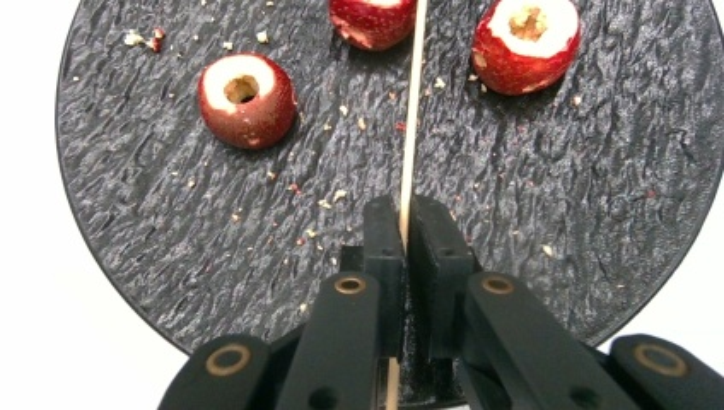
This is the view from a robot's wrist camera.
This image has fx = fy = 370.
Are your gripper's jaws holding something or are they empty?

My jaws are closed around a thin, pale stick.

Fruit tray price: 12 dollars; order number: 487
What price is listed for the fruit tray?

The fruit tray is listed at 12 dollars.

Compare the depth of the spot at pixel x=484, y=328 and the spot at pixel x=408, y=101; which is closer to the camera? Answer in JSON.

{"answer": "spot at pixel x=484, y=328"}

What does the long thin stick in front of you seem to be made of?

It seems to be made of pale wood, perhaps bamboo.

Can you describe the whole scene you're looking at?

I'm looking down at a round, dark plate with a rough texture, set against a white background. Three red, apple-like fruits with their tops cut away sit on it among scattered crumbs. My black gripper reaches in from the bottom, holding a thin pale stick that extends up between the fruits.

